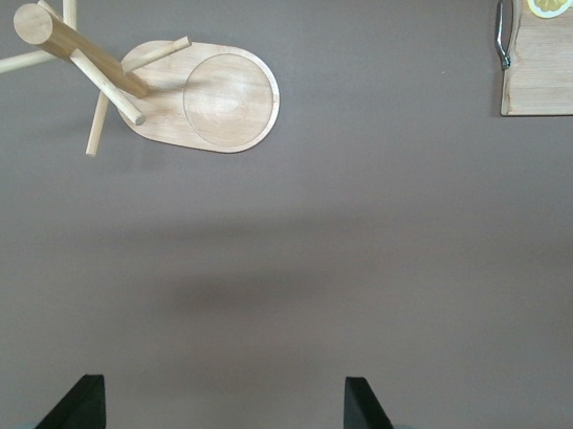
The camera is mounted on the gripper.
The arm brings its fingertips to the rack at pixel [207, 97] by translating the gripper 0.049 m left, 0.203 m up and 0.391 m forward.
